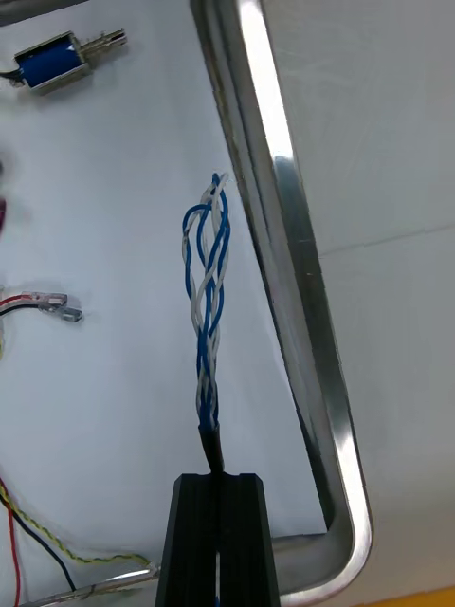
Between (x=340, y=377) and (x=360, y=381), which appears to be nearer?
(x=340, y=377)

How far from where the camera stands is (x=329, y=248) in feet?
0.653

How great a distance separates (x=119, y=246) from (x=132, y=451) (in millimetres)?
114

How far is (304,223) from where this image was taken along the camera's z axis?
165mm

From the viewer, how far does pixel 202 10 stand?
177mm

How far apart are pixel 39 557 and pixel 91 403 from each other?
0.100 metres

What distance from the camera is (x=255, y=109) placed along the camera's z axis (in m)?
0.160

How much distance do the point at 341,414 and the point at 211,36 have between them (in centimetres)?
19.2

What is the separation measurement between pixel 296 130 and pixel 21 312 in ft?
0.562

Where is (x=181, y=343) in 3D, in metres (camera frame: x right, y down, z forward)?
(-0.020, 0.022, 0.201)

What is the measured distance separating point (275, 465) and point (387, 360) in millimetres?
86

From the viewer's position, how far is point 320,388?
0.177 m

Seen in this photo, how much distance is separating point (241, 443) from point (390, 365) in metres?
0.095

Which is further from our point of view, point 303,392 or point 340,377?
point 303,392

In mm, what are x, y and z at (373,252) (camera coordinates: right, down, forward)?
(82, -27, 200)

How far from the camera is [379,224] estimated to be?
198 mm

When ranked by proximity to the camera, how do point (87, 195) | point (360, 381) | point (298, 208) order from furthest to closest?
point (360, 381) → point (87, 195) → point (298, 208)

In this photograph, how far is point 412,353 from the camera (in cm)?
20.9

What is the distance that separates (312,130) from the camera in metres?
0.190

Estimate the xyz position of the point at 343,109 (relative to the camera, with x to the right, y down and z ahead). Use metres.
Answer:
(0.063, -0.099, 0.189)

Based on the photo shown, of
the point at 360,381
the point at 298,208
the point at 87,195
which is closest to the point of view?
the point at 298,208

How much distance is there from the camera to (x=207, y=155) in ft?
0.618
